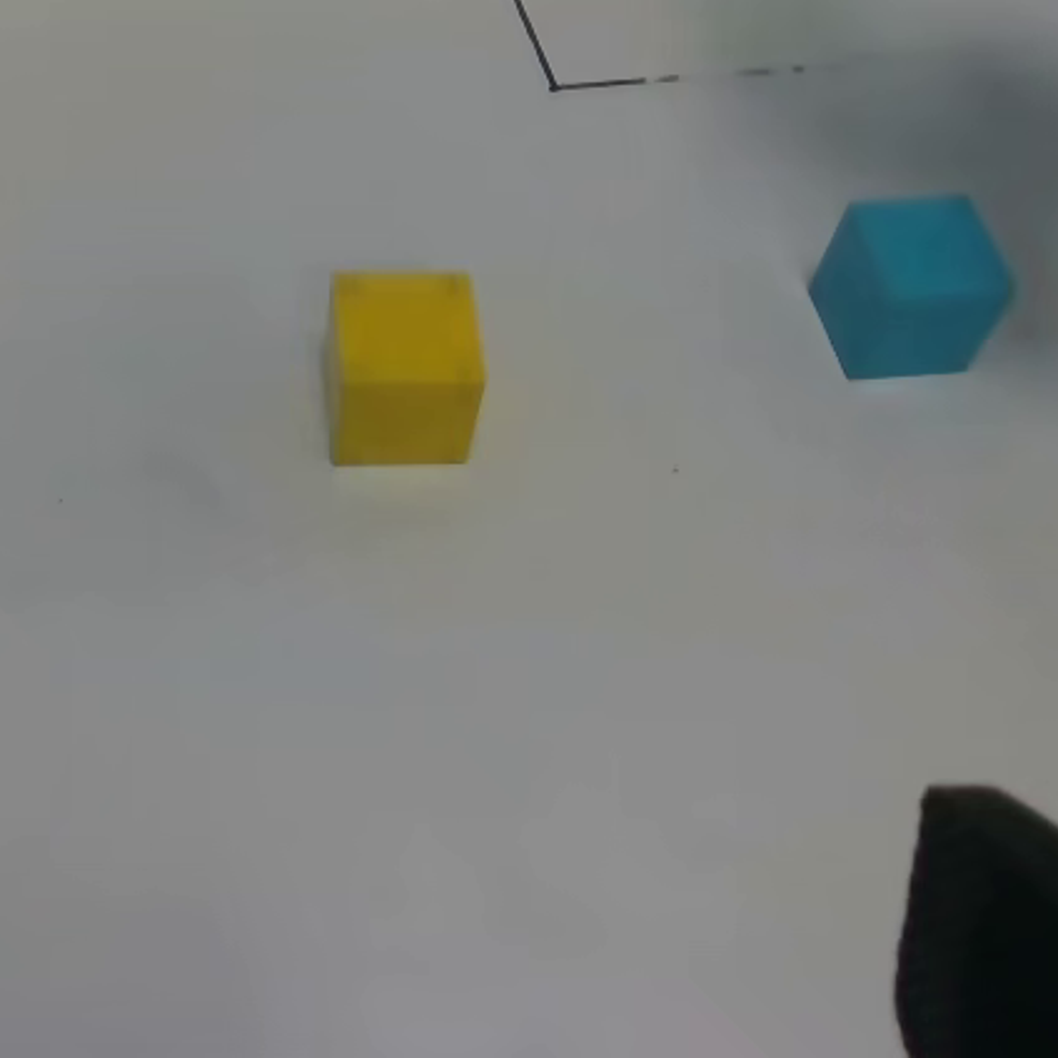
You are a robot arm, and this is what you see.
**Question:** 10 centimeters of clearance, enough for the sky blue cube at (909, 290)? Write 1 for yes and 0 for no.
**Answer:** 1

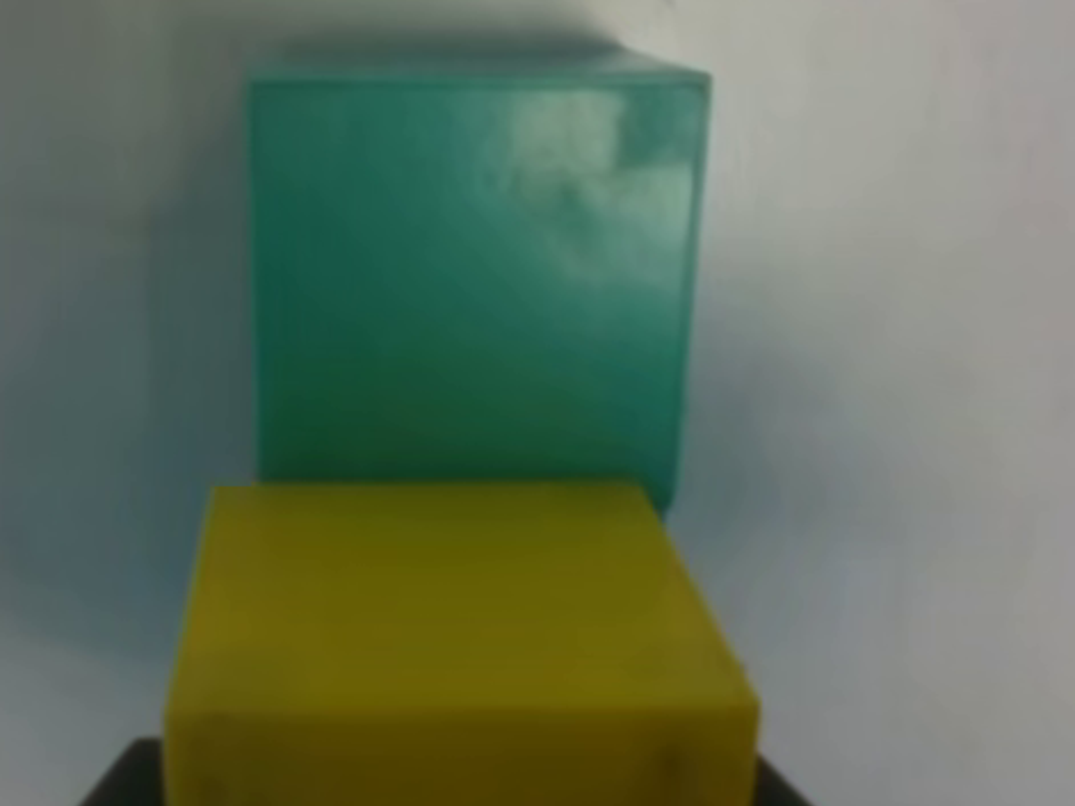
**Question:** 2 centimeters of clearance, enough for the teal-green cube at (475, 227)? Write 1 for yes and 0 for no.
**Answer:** 0

